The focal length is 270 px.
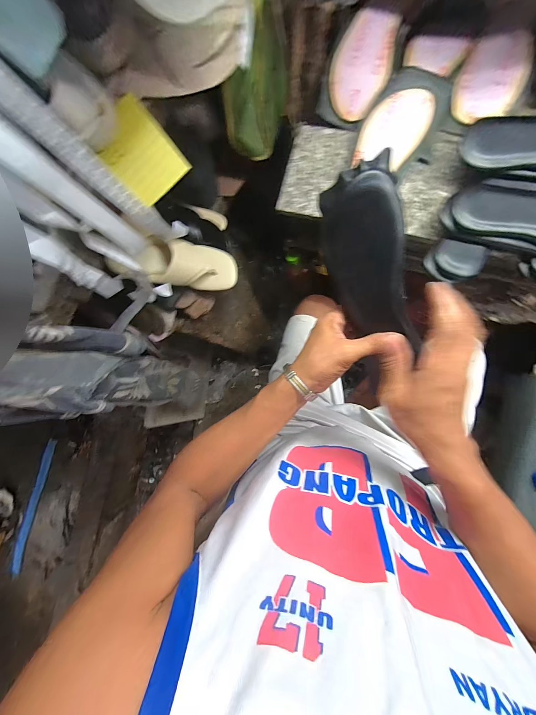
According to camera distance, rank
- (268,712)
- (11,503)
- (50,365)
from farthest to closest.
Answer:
(11,503) > (50,365) > (268,712)

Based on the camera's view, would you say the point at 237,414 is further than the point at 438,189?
No

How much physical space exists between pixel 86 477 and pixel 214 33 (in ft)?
3.991

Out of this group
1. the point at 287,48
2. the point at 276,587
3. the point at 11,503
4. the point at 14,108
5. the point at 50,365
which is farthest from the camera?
the point at 11,503

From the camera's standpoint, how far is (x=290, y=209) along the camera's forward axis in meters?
0.468

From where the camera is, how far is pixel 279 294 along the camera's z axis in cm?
111.0

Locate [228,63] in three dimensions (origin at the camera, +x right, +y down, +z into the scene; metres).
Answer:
(-0.053, -0.391, 0.355)

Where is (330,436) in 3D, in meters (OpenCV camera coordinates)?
(0.104, 0.131, 0.441)

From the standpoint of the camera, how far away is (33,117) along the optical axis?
0.239m

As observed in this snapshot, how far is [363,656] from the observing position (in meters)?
0.165

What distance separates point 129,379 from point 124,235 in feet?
0.745

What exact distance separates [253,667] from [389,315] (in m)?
0.334

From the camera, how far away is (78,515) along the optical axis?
0.965m

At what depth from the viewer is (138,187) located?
1.172 feet

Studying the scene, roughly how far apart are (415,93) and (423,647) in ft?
2.122

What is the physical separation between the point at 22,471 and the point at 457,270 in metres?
1.523

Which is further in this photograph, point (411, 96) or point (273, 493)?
point (411, 96)

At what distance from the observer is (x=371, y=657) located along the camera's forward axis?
0.165 metres

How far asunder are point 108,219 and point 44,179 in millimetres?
79

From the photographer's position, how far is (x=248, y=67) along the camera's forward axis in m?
0.374

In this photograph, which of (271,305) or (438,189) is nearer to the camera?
(438,189)

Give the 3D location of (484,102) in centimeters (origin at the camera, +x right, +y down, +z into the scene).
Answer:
(32.8, -38.6, 40.4)

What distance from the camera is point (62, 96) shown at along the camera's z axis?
0.917 feet
